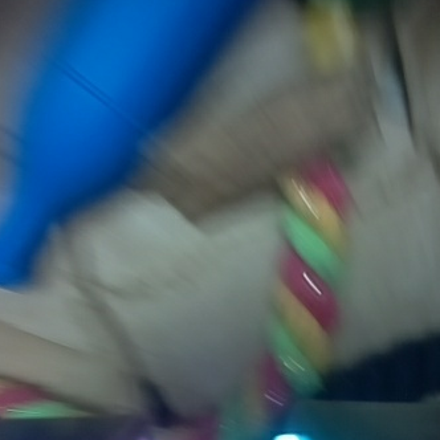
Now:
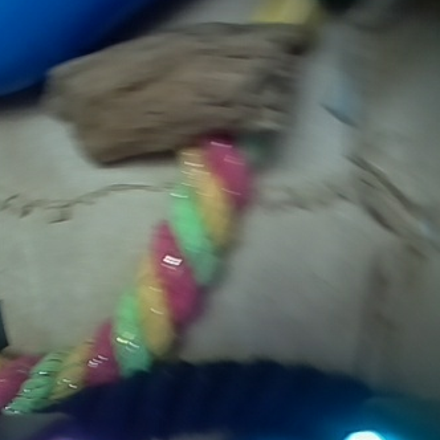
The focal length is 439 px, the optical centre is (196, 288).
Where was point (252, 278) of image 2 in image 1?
[370, 275]
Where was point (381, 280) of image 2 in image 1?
out of view
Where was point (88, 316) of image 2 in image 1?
[237, 360]
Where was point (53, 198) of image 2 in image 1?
[171, 269]
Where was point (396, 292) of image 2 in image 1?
out of view
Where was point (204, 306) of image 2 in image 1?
[337, 314]
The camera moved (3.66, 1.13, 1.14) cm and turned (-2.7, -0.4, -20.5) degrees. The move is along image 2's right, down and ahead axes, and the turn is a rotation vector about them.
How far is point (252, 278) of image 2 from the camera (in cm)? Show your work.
Same point in image 1: (370, 275)
Lens distortion: small
Corrected for the turn = (370, 275) rotated by (2.7, 0.4, 20.5) degrees = (371, 317)
Disparity in x = 371 - 252 = 119 px
Pixels from centre = 371 - 196 = 175 px
Depth = (focal length * move right - pixels from centre * move ahead) / disparity = (439 * 3.66 - 175 * 1.14) / 119 = (1606.74 - 199.5) / 119 = 1407.24 / 119 = 11.8 cm
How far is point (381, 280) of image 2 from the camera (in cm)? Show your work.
Same point in image 1: out of view, so can't triangulate
Depth by eye ~ 11.3 cm
